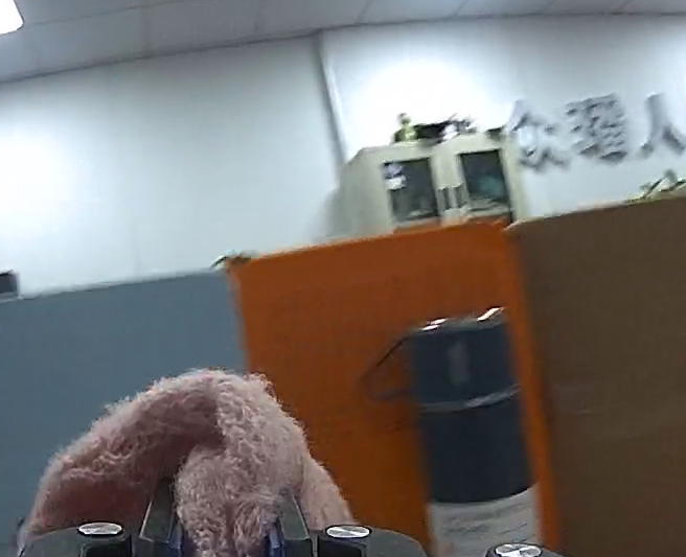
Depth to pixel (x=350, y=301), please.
roughly 19.3 inches
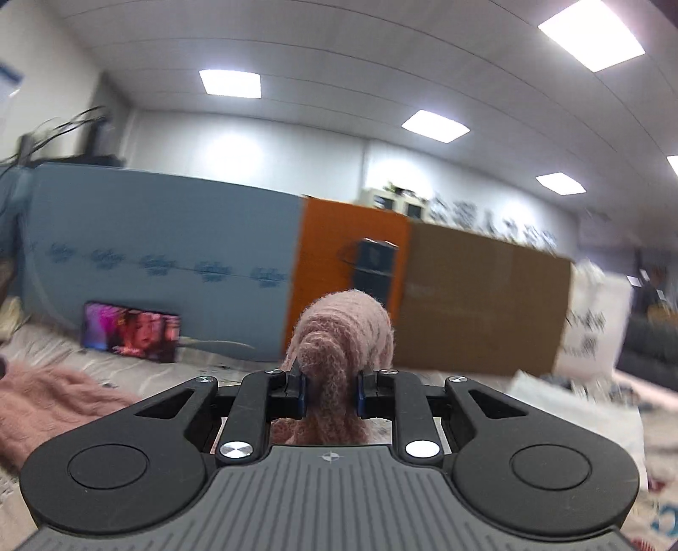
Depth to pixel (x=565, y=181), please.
roughly 134.8 inches
